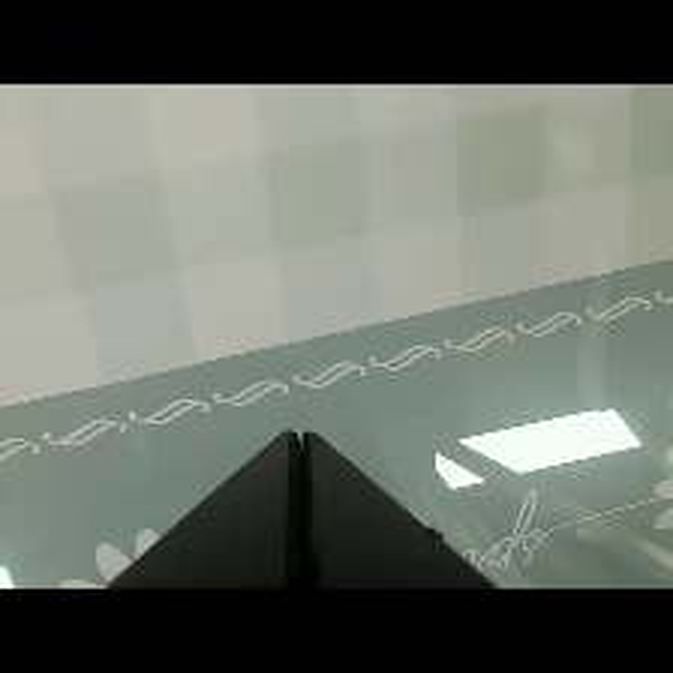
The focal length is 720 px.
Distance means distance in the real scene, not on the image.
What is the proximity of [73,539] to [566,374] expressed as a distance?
0.236 m

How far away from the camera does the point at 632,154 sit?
30.8 centimetres

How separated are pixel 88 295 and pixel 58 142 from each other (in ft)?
0.188

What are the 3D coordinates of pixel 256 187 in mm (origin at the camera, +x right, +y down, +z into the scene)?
(-22, -62, 277)

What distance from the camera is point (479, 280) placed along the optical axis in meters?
0.314

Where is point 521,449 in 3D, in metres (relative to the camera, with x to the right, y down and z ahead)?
(0.101, 0.049, 0.351)

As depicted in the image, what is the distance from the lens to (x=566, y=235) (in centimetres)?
31.5

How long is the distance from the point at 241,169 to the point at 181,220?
0.030 m

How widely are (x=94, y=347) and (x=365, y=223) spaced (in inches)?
4.67

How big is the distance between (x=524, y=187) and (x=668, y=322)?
0.349 ft

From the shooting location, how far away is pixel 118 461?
305 mm

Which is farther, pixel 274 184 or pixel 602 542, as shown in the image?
pixel 602 542

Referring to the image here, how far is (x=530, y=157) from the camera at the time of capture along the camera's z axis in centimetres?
29.8

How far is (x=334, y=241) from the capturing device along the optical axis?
0.292 metres

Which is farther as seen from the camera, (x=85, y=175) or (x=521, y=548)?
(x=521, y=548)

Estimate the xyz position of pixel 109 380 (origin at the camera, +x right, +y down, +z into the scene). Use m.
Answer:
(-0.082, 0.013, 0.291)

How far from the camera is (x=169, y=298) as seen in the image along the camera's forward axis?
0.285m

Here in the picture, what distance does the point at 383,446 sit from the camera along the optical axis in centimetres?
33.2

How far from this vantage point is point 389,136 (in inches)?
11.10

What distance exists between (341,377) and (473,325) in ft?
0.208
